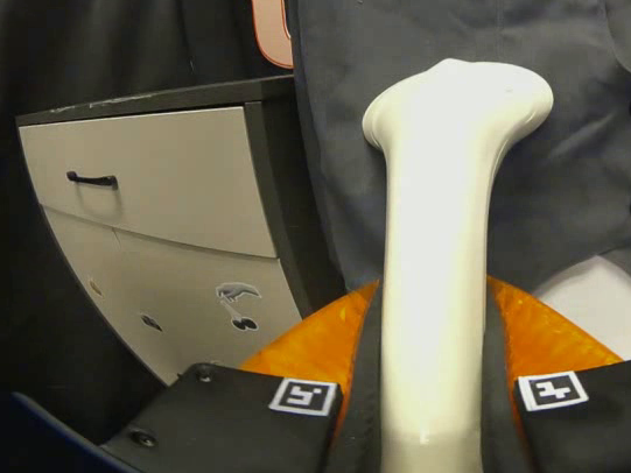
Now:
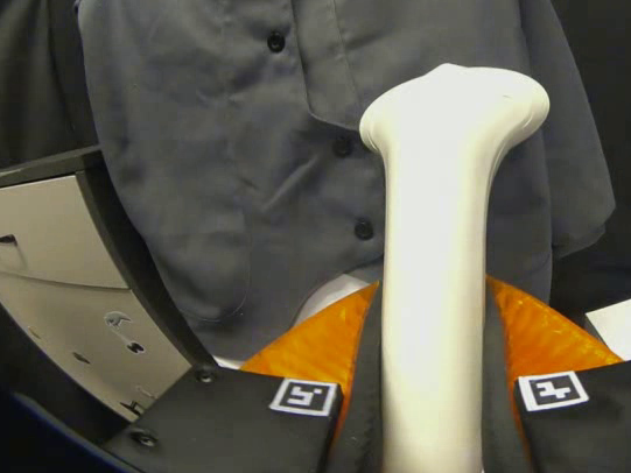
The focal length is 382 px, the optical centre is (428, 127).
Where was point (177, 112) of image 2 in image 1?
[424, 41]
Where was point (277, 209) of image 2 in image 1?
[541, 173]
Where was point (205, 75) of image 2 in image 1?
[468, 1]
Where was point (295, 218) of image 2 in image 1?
[561, 186]
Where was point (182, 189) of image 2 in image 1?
hidden
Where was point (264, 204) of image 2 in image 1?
[525, 166]
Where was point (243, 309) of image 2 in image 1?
hidden
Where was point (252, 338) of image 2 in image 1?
hidden
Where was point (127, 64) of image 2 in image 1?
out of view
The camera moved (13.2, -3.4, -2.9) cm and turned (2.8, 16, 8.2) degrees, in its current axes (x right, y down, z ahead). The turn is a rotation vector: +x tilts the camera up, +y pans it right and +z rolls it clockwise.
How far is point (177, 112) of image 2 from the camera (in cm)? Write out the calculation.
In image 1: (424, 41)
Lens distortion: too large to triangulate
Depth by eye ≈ 27.6 cm
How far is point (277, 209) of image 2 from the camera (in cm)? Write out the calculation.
In image 1: (541, 173)
Lens distortion: too large to triangulate
Depth by eye ≈ 28.4 cm
